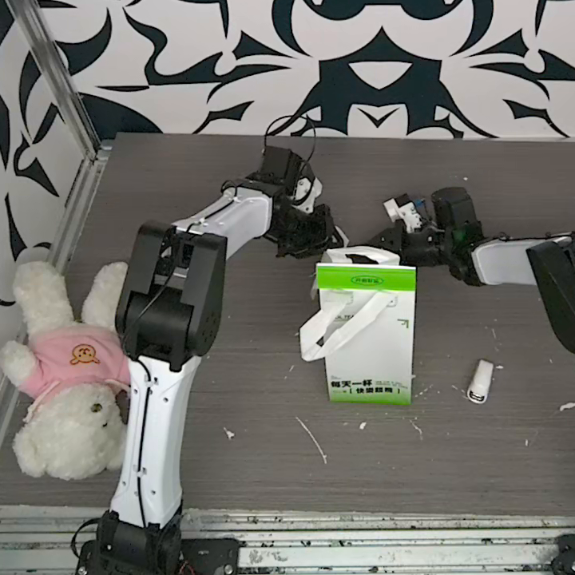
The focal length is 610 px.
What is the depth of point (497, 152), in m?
1.254
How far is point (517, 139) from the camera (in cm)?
125.7
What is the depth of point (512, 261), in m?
0.774
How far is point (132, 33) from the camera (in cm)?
107.3
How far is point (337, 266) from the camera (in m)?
0.736
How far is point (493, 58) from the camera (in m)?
1.120
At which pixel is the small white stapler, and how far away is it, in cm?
(476, 394), 88.7 cm
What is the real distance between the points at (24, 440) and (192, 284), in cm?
37.6
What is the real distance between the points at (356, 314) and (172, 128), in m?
0.703
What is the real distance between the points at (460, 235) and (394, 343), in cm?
21.8
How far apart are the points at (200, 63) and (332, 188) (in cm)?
35.2
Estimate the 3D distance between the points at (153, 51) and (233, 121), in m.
0.203
